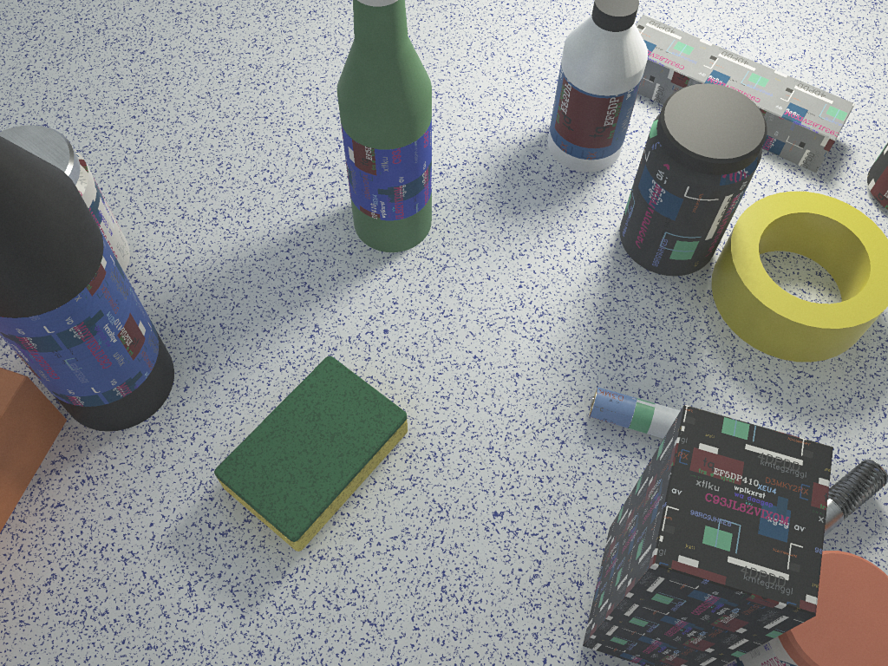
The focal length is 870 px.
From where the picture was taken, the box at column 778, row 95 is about 68.6 centimeters away.
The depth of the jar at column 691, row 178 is 55.1 centimeters.
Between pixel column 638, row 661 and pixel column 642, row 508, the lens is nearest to pixel column 642, row 508.
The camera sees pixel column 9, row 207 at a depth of 40.5 centimeters.
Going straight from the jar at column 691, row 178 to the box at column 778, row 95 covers 19.3 centimeters.
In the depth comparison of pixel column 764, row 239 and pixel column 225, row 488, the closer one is pixel column 225, row 488.
